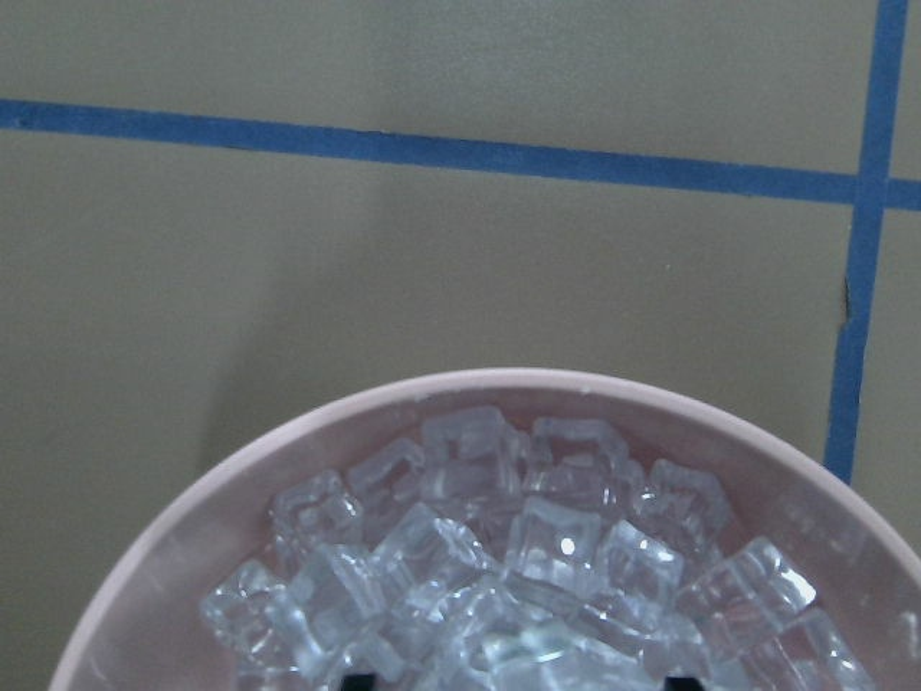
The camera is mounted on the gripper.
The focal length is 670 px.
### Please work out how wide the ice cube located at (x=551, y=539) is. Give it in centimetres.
2 centimetres

